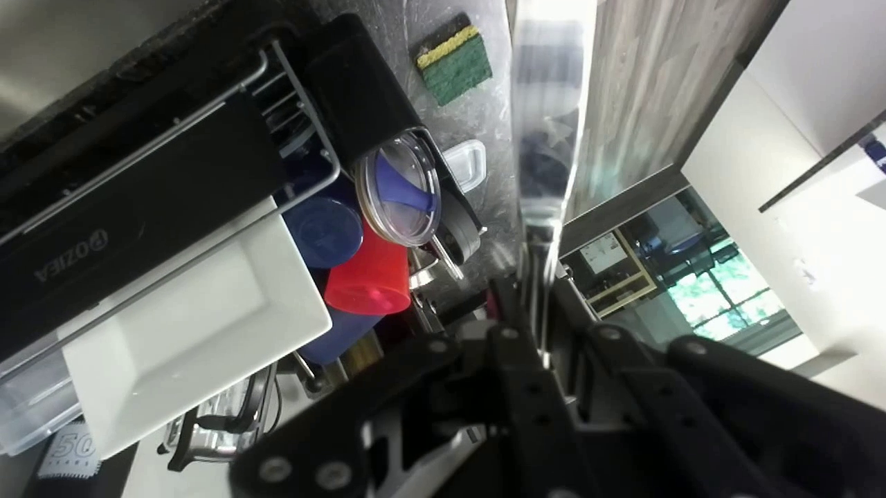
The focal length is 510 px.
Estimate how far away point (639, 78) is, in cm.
305.2
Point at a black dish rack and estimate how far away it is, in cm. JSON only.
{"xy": [193, 180], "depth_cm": 34.9}
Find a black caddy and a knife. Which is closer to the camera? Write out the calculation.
Black caddy: pixel (360, 82), depth: about 34.8 cm
Knife: pixel (545, 160), depth: about 14.9 cm
Comparison: 14.9 < 34.8
Closer to the camera: knife
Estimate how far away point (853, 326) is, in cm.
385.9
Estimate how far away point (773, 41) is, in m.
3.078
